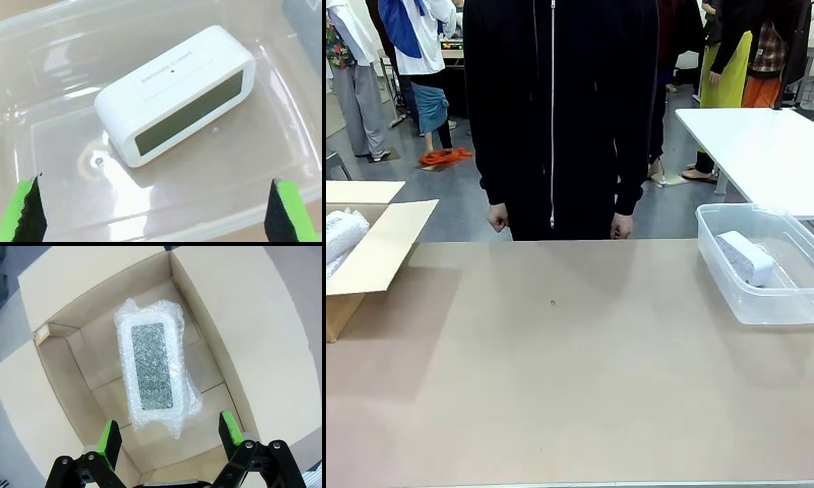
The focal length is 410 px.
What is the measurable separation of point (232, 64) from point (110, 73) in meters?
0.131

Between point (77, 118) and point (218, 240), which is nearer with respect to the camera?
point (218, 240)

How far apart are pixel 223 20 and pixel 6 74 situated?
0.699 ft

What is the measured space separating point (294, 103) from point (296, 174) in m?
0.070

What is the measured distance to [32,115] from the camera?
0.401m

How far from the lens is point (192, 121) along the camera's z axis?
354mm

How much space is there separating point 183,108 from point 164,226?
0.103 m

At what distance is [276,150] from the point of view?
36.8 cm

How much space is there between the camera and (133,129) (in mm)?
312

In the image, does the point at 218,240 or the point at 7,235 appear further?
the point at 218,240

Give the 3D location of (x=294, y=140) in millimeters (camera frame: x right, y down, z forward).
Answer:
(123, 20, 371)

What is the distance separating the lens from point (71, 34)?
352 mm

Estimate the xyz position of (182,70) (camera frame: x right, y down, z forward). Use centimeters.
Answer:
(1.7, -4.0, 32.9)

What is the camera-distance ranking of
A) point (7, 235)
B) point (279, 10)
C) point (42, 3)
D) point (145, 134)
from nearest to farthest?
1. point (7, 235)
2. point (145, 134)
3. point (279, 10)
4. point (42, 3)

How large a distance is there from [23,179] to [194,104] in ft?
0.571

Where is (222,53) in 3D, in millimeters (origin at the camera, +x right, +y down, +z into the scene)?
(51, -54, 334)

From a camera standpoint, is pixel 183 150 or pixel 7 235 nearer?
pixel 7 235

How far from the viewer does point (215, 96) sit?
0.342 m

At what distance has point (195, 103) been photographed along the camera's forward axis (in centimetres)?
33.3

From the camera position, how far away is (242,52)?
0.334 meters

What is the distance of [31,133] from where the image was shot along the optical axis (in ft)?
1.289

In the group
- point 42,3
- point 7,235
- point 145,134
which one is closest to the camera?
point 7,235

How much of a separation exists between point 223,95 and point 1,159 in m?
0.216
